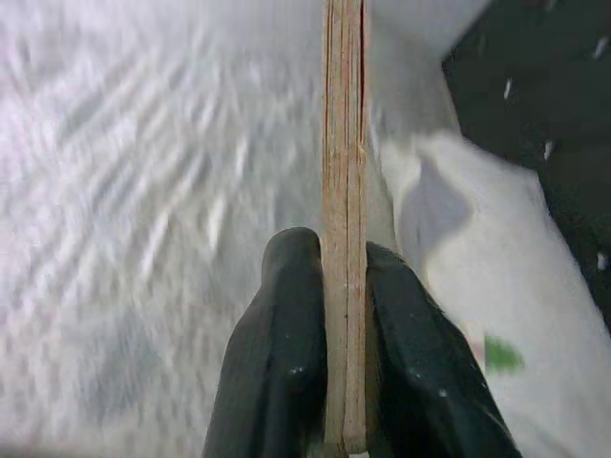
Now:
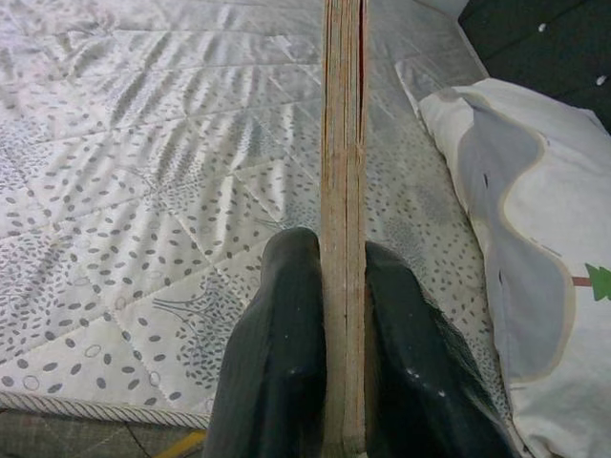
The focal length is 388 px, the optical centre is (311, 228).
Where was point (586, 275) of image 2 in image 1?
[483, 344]
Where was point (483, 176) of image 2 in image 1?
[417, 232]
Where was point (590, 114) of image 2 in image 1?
[533, 180]
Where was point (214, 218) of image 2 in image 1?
[142, 252]
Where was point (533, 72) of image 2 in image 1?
[495, 127]
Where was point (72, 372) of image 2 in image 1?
out of view
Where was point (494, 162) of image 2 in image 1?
[428, 221]
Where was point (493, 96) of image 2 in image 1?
[443, 155]
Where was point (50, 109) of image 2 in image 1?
out of view
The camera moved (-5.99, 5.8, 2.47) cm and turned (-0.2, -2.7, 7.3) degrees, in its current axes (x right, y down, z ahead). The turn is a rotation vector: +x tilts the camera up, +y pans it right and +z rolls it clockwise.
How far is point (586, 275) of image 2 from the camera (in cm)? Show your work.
Same point in image 1: (483, 344)
Lens distortion: small
Without the rotation = (483, 344) rotated by (0.2, 2.7, -7.3) degrees = (519, 321)
Parallax in x = 519 - 586 = -67 px
Pixels from centre = 519 - 311 = 208 px
Depth = (focal length * move right - pixels from centre * move ahead) / parallax = (388 * (-5.99) - 208 * 2.47) / (-67) = (-2324.12 - 513.76) / (-67) = -2837.88 / (-67) = 42.4 cm
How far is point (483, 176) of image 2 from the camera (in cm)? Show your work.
Same point in image 1: (417, 232)
Lens distortion: small
Without the rotation = (417, 232) rotated by (0.2, 2.7, -7.3) degrees = (436, 216)
Parallax in x = 436 - 483 = -47 px
Pixels from centre = 436 - 311 = 125 px
Depth = (focal length * move right - pixels from centre * move ahead) / parallax = (388 * (-5.99) - 125 * 2.47) / (-47) = (-2324.12 - 308.75) / (-47) = -2632.87 / (-47) = 56.0 cm
